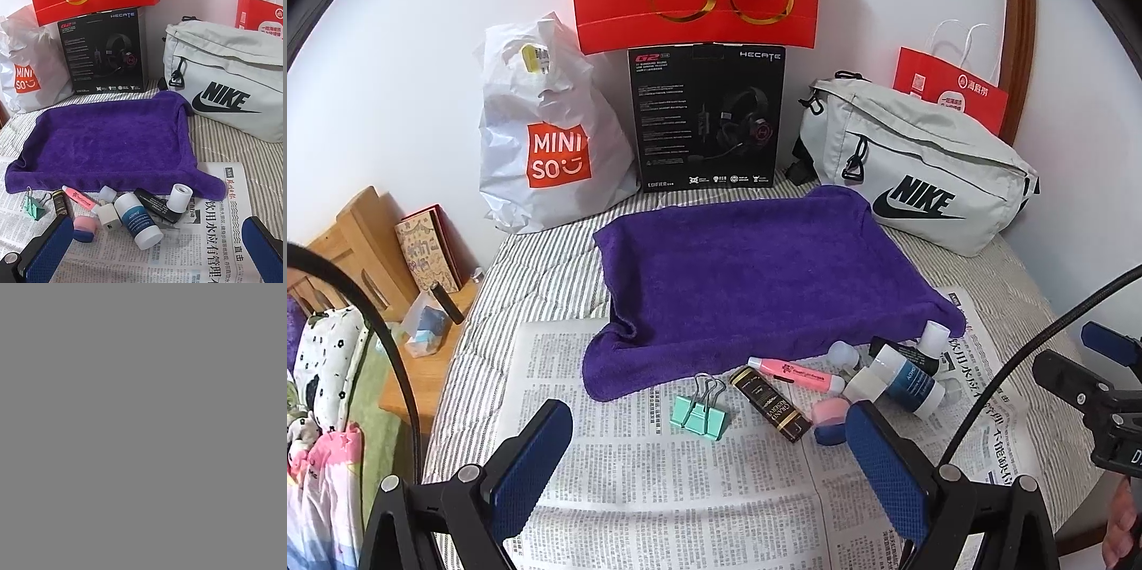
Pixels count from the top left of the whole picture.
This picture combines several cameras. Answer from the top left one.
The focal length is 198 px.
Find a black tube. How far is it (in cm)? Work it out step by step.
Location: (157, 203)
Edges: (134, 191), (179, 219)
Apparent size = √((179 − 134)² + (219 − 191)²) = 53 px
Real size ≈ 8.0 cm
Depth = focal length × real size / apparent size = 198 × 8.0 / 53 = 29.9 cm
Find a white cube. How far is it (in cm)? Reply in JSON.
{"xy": [108, 216], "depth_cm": 25.4}
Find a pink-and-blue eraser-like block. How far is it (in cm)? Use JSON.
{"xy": [84, 226], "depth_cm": 25.2}
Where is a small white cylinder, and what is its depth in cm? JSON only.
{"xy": [179, 196], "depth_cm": 26.2}
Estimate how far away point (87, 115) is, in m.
0.433
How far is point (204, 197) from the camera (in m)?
0.292
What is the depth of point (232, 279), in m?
0.205
